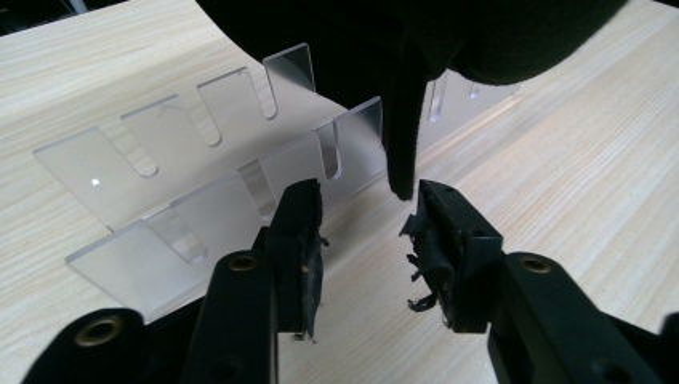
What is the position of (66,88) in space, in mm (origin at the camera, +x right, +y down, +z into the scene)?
(-229, -87, 289)

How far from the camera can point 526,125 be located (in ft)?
0.83

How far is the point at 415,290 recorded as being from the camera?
0.18m

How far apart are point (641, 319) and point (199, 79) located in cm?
33.5

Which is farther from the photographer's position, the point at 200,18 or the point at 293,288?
the point at 200,18

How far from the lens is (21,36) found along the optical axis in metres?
0.34

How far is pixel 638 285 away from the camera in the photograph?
0.18m

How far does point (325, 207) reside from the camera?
200 millimetres

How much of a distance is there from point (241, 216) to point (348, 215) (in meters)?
0.07

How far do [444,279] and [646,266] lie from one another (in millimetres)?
173

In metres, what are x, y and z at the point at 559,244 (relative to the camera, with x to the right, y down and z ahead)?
(0.124, 0.029, 0.194)

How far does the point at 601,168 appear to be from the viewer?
0.747 feet

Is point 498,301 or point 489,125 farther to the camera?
point 489,125

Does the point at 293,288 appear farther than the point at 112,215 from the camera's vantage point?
No

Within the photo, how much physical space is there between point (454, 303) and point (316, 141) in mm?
96

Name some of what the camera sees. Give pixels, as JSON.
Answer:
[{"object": "slotted clear stand", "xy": [208, 175]}]

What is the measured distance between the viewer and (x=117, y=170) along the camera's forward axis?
6.75 inches

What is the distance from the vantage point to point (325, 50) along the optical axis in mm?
191
